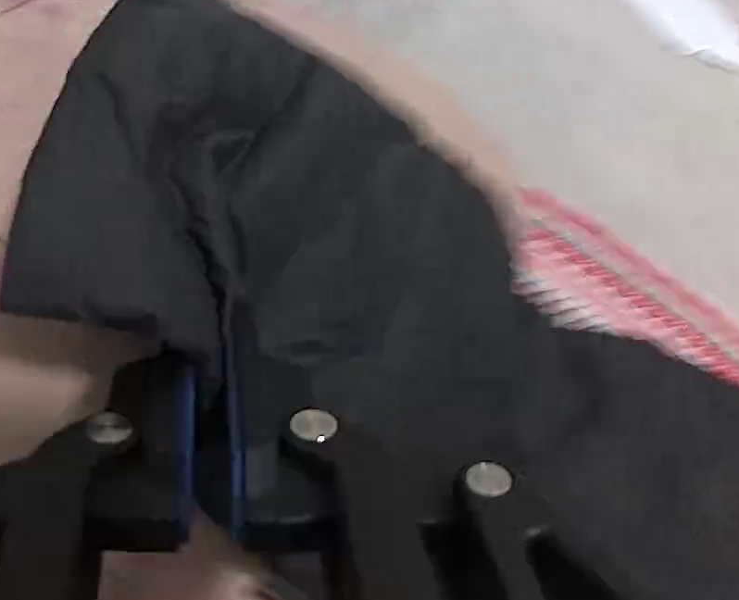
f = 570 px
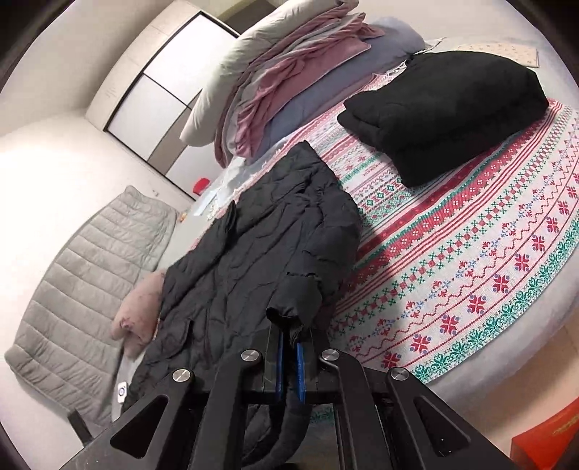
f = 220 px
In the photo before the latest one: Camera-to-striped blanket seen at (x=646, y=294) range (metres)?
Approximately 0.356 metres.
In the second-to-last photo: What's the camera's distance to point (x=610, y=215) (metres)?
About 0.381 metres.
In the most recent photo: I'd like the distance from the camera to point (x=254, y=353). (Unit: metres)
Roughly 0.081 metres.
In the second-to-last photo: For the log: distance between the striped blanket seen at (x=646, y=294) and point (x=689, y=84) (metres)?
Straight line: 0.304 metres.
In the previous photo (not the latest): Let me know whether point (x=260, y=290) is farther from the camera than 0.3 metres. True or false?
false
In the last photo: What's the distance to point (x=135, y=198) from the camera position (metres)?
About 1.533 metres from the camera.
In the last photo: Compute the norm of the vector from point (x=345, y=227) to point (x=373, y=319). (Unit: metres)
The distance is about 0.082 metres.
